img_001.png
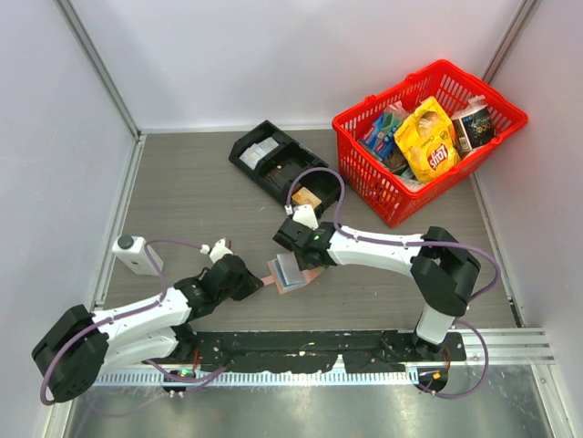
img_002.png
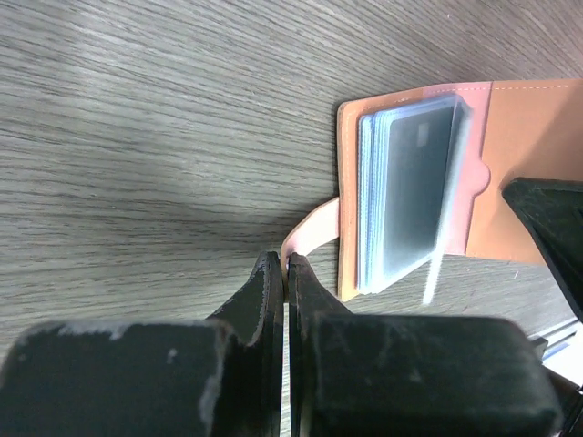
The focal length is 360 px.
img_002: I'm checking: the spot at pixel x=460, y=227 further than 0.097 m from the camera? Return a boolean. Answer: True
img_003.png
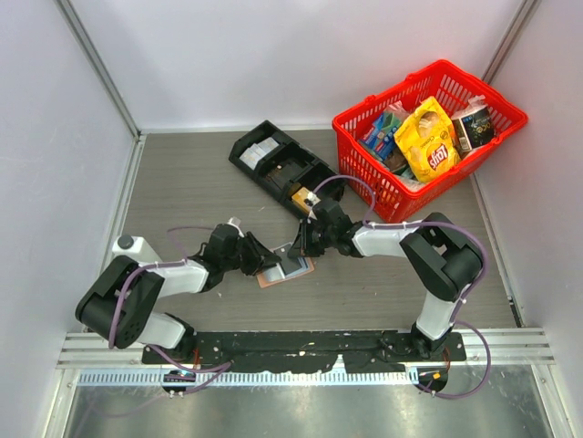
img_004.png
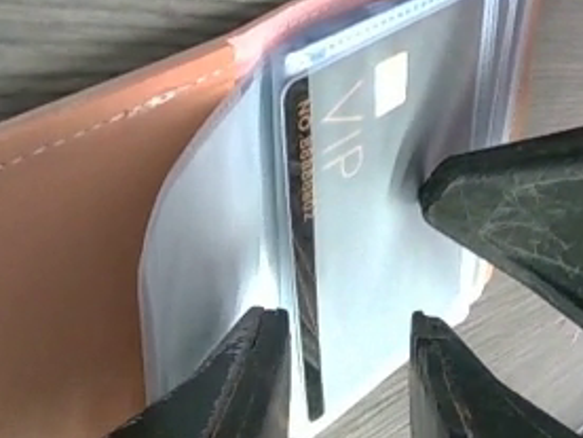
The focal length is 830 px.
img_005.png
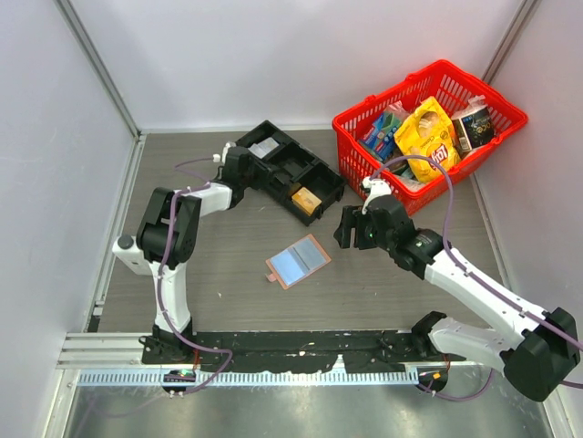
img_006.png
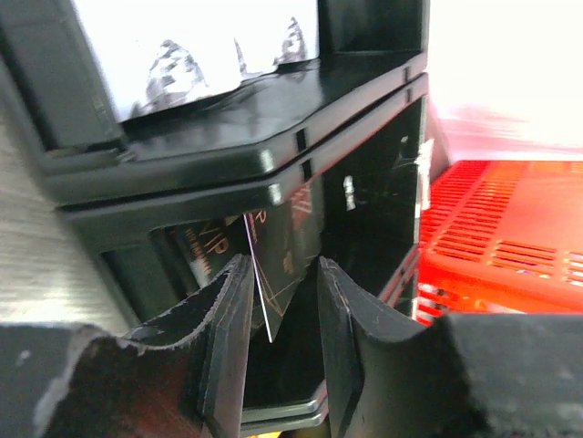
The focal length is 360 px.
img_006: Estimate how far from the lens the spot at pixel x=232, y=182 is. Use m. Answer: About 0.103 m
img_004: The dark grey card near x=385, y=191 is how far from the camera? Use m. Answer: About 0.169 m
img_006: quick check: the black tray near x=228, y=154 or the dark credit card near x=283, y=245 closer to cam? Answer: The black tray
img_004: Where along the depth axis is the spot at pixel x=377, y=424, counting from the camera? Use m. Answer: About 0.243 m
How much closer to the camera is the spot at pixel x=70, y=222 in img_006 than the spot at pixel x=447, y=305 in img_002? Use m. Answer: 0.178 m
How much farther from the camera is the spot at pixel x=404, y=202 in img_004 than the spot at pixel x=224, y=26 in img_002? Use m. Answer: 0.060 m
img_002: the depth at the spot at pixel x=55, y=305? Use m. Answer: About 0.112 m
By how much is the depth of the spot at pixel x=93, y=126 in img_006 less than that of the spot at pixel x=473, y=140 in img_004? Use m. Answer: 0.100 m
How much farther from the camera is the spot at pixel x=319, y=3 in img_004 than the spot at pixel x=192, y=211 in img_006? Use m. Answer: 0.039 m
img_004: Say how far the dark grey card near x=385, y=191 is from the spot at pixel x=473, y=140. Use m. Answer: About 0.036 m
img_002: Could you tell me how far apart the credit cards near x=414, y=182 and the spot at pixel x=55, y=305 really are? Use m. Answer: About 0.161 m
